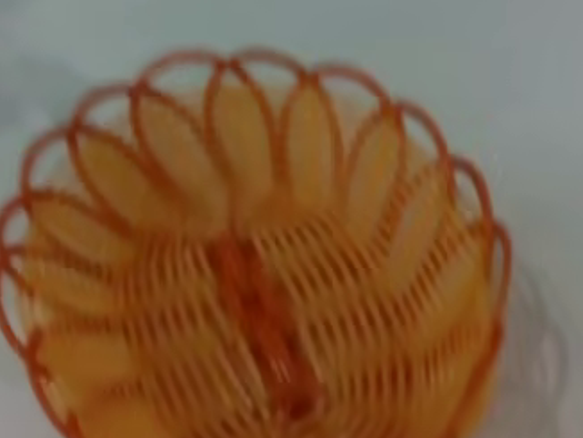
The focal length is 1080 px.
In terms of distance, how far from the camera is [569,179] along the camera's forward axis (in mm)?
389

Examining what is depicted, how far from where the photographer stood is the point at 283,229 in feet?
1.164

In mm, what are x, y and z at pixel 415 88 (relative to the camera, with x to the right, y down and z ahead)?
(50, -53, 437)

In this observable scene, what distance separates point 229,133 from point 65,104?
4.68 inches

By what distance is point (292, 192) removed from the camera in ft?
1.189

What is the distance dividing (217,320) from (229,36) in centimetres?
18.6

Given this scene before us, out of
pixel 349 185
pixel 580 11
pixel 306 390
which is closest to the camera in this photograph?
pixel 306 390

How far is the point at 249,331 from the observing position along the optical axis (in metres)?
0.327

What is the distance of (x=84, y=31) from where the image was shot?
500mm

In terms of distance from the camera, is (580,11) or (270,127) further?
(580,11)

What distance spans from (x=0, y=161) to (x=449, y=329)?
0.711 feet

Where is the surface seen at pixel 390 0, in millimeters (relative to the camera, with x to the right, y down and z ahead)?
(44, -97, 483)

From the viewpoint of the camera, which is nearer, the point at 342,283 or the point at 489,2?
the point at 342,283

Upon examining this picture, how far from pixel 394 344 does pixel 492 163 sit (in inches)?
4.36

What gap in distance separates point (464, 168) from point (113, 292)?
13.9cm

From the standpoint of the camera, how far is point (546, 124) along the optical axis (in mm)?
411

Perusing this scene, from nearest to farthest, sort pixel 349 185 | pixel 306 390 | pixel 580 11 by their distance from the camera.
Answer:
pixel 306 390 < pixel 349 185 < pixel 580 11

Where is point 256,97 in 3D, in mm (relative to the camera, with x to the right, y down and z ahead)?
(-12, -42, 373)

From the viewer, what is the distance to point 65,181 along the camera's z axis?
1.198ft

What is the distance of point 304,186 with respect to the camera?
362 mm

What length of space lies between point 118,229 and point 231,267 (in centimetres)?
4.3

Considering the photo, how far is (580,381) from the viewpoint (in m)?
0.326
